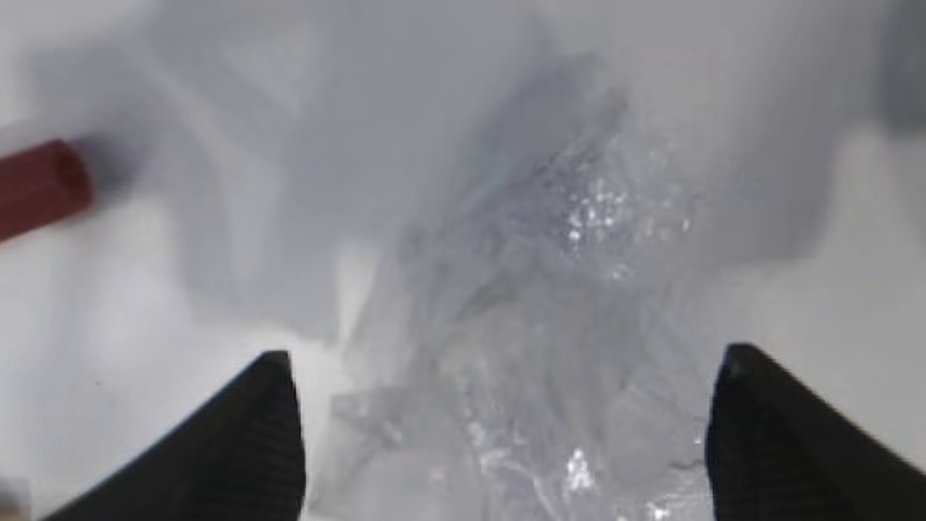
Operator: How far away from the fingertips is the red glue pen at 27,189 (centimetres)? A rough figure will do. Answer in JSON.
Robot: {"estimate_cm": 7}
